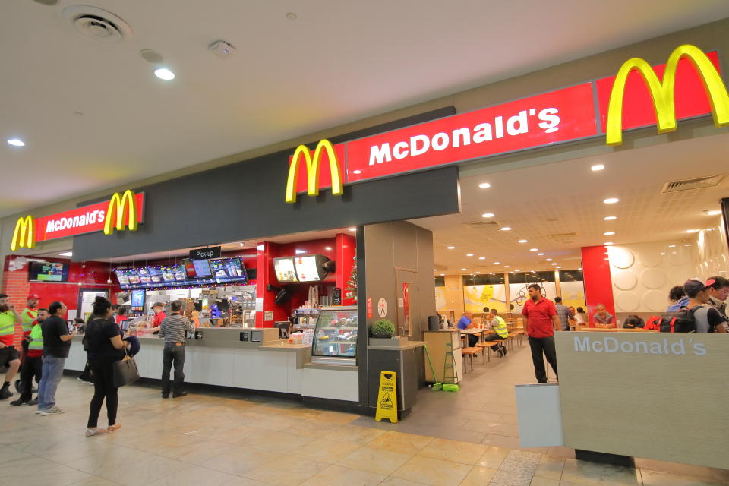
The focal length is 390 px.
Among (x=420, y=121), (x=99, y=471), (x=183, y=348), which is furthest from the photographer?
(x=183, y=348)

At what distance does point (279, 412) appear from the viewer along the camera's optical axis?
5496 millimetres

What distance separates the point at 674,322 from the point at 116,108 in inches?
259

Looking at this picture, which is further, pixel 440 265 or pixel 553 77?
pixel 440 265

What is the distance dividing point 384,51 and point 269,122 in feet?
6.93

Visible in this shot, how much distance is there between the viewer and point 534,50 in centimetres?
390

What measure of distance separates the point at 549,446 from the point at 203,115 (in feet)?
17.7

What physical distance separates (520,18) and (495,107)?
3.05ft

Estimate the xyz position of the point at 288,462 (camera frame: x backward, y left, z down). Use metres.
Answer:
(-3.76, 0.73, 2.11)

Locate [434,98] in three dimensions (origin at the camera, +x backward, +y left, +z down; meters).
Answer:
(-4.79, -0.86, -1.78)

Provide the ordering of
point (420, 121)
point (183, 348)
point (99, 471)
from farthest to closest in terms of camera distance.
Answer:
point (183, 348) > point (420, 121) > point (99, 471)

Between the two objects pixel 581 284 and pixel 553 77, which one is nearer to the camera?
pixel 553 77

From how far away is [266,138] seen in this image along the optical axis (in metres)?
5.84

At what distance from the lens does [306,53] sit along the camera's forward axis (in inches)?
153

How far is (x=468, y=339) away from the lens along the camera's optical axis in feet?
33.6

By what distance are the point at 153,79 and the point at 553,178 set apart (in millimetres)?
4683

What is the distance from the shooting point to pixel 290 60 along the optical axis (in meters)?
4.00

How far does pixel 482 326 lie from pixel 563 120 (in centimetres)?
860

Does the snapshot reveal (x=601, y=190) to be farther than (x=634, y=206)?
No

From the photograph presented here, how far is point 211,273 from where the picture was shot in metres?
10.2

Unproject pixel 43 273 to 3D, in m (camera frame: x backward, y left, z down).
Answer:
(-10.25, 8.42, 0.81)

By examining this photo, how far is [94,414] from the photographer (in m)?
4.62

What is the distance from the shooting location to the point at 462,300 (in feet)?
70.2
